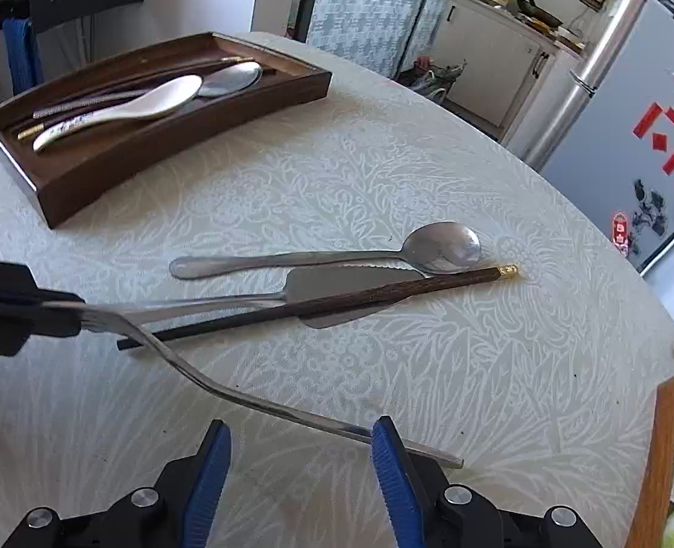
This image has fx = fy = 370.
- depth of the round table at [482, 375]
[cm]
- Close to 18.2 cm.
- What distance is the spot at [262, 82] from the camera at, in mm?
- About 315 mm from the camera.
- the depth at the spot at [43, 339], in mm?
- About 129 mm from the camera.
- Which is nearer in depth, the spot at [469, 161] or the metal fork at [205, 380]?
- The metal fork at [205, 380] is nearer the lens.
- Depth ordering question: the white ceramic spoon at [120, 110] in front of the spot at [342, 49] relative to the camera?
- Yes.
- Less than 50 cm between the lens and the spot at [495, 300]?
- Yes.
